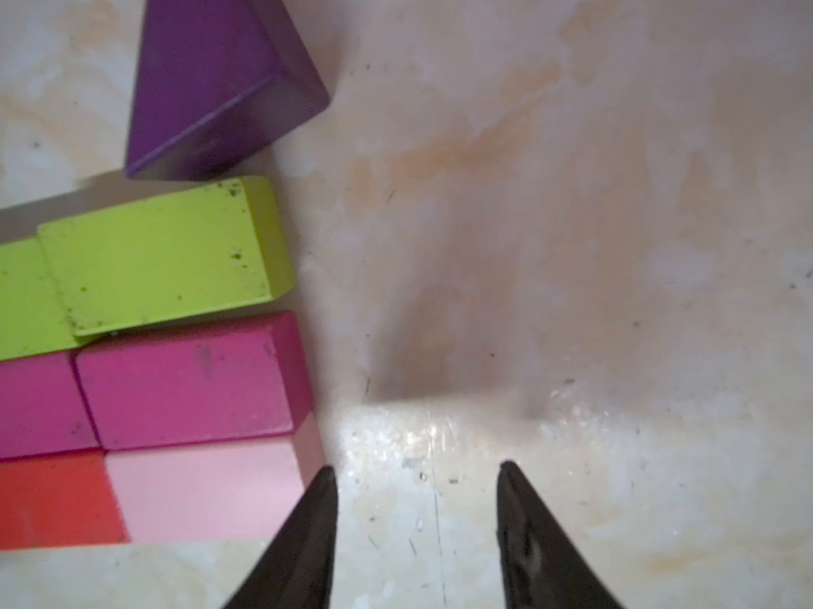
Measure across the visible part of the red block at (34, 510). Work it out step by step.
True span ≈ 2.9 cm
Endpoints: (29, 458), (38, 547)
Span in the image = √((38 - 29)² + (547 - 458)²) = 89 px
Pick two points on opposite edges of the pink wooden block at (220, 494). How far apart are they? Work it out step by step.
True span ≈ 2.9 cm
Endpoints: (211, 443), (229, 539)
Span in the image = √((229 - 211)² + (539 - 443)²) = 98 px
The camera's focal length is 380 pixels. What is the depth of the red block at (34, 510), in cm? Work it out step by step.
Distance = focal length × true span / span in the image = 380 × 2.9 / 89 = 12.4 cm
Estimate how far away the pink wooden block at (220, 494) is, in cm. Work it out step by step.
Distance = focal length × true span / span in the image = 380 × 2.9 / 98 = 11.2 cm
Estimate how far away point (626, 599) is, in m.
0.118
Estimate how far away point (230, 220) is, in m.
0.093
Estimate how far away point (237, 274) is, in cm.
9.5
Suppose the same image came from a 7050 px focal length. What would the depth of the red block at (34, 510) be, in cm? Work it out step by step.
Distance = focal length × true span / span in the image = 7050 × 2.9 / 89 = 229.7 cm
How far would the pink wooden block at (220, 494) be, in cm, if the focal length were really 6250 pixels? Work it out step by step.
Distance = focal length × true span / span in the image = 6250 × 2.9 / 98 = 184.9 cm
